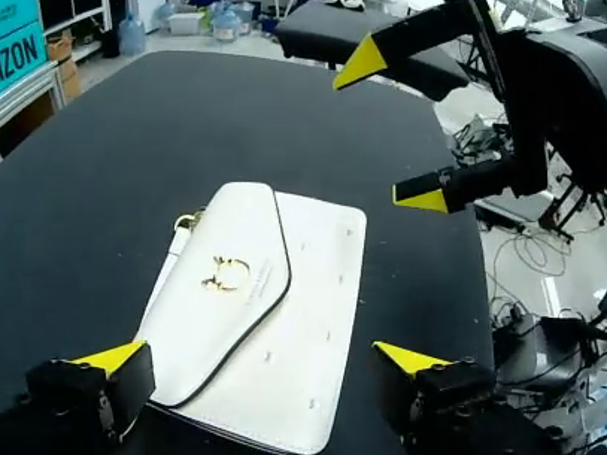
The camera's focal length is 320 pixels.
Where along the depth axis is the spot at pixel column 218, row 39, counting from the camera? The spot at pixel column 218, row 39 sits about 3.182 m away.
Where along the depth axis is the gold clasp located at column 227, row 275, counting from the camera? The gold clasp located at column 227, row 275 sits about 0.218 m away.
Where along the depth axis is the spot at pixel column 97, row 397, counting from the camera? The spot at pixel column 97, row 397 sits about 0.057 m away.
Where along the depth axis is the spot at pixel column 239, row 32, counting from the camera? The spot at pixel column 239, row 32 sits about 3.236 m away.
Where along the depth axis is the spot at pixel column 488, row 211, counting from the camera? The spot at pixel column 488, row 211 sits about 1.603 m away.
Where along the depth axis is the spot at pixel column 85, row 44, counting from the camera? The spot at pixel column 85, row 44 sits about 2.567 m away.
